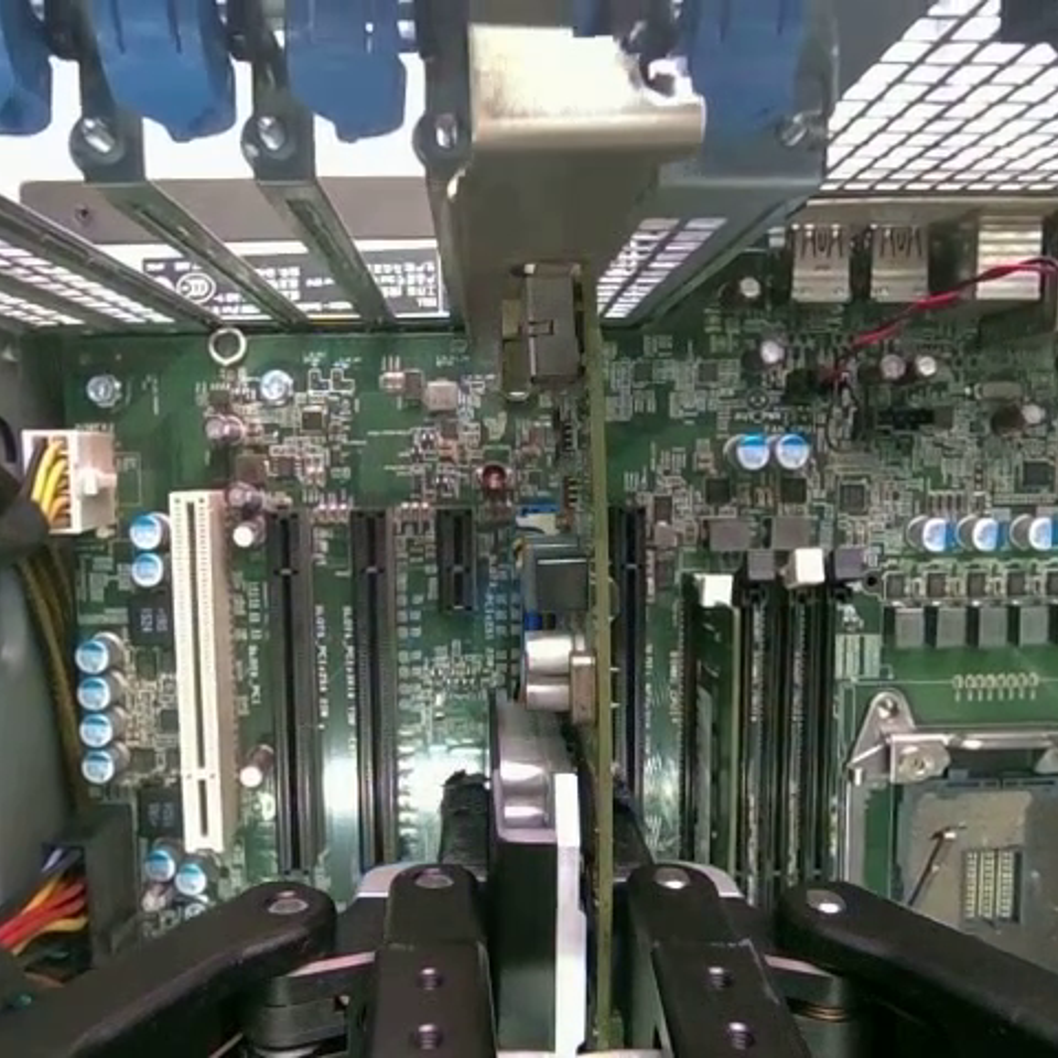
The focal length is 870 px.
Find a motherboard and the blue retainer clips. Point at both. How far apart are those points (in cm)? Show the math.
Motherboard: pixel (404, 574), depth ≈ 21.3 cm
Blue retainer clips: pixel (159, 56), depth ≈ 8.7 cm
Gap across the image ≈ 5.9 cm
Depth gap = 21.3 − 8.7 = 12.6 cm
Total distance = √(gap across the image² + depth gap²) = √(5.9² + 12.6²) = 13.9 cm
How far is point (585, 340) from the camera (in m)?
0.121
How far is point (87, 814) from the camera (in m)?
0.210
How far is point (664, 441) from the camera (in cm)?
21.2
